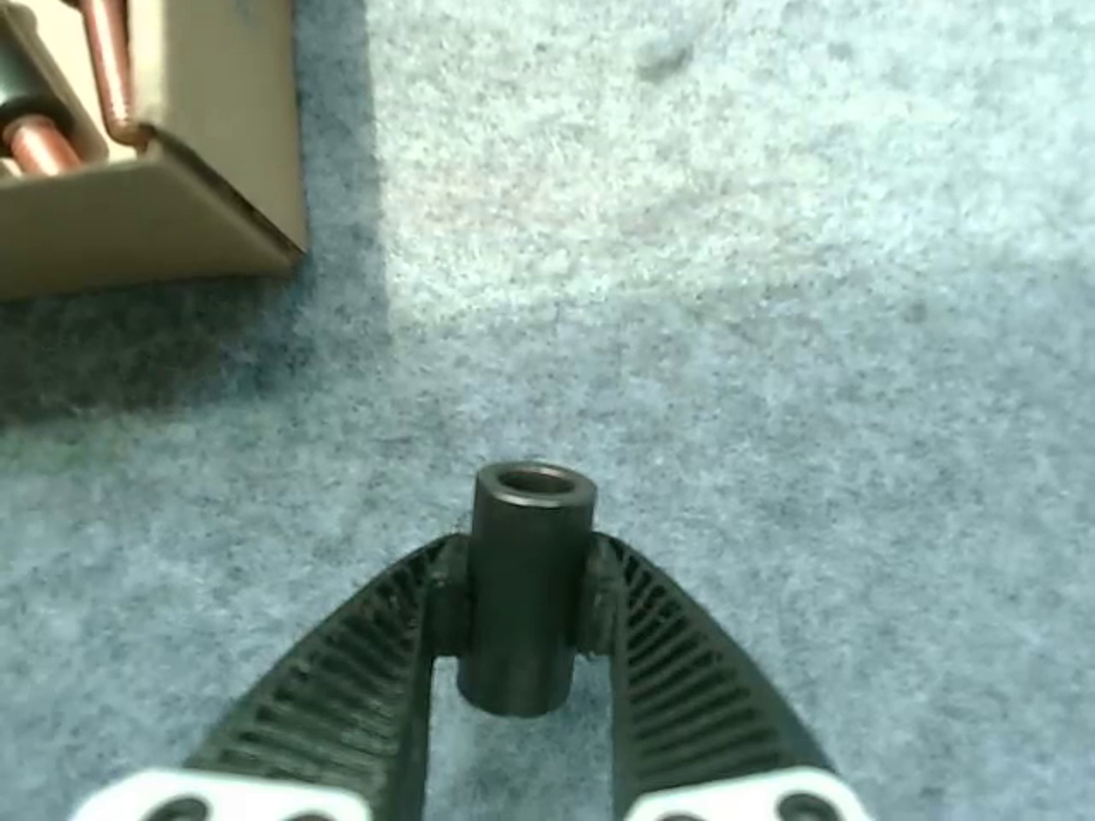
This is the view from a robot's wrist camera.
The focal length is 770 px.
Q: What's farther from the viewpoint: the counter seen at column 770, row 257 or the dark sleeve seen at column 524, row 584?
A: counter
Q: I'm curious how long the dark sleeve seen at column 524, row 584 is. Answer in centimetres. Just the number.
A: 3.9
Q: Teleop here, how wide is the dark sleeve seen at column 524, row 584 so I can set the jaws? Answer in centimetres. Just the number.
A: 1.7
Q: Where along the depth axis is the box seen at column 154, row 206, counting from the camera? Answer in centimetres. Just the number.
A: 11.8
